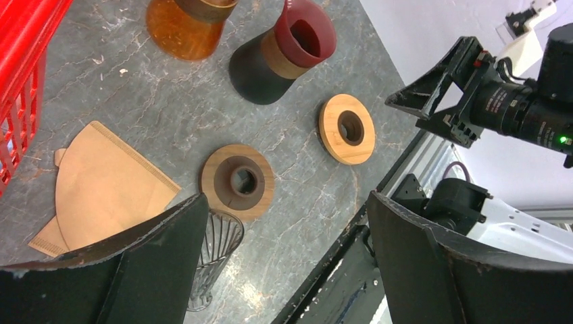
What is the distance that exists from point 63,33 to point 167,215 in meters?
0.310

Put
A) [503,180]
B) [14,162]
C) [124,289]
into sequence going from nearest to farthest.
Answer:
[124,289] → [14,162] → [503,180]

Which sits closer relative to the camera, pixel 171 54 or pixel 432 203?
pixel 171 54

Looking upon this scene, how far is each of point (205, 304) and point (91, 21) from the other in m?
0.331

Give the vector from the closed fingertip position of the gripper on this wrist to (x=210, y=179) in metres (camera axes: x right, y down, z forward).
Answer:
(-0.094, 0.002, 0.198)

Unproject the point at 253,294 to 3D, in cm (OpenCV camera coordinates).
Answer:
(-4.7, 16.7, 36.7)

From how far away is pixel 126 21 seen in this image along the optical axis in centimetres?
33.6

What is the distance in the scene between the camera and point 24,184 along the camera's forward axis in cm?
26.1

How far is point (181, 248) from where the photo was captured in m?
0.110

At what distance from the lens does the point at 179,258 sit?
108mm

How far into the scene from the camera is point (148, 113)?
13.09 inches

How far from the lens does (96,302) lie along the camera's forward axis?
62 mm

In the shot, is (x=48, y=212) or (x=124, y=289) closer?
(x=124, y=289)

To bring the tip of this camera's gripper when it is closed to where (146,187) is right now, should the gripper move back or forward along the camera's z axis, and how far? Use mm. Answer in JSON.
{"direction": "forward", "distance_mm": 168}

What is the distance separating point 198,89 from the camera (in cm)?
37.2

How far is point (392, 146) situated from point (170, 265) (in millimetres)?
547

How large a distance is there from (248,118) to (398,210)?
323mm

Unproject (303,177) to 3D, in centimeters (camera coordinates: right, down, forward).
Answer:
(1.8, 2.2, 44.4)

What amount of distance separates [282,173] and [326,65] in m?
0.223

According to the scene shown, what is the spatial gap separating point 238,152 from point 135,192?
12.5 centimetres

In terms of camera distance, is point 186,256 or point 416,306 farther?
point 186,256

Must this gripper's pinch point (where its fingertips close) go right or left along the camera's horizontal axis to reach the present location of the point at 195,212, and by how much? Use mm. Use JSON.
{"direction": "left", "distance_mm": 40}

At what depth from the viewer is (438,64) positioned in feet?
1.151

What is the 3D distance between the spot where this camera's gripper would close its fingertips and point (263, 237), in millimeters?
254

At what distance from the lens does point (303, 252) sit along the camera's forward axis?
0.419 m

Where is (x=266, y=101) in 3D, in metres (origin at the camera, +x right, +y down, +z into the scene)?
(-0.035, -0.087, 0.416)

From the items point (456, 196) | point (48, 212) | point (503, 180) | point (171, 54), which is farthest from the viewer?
point (503, 180)
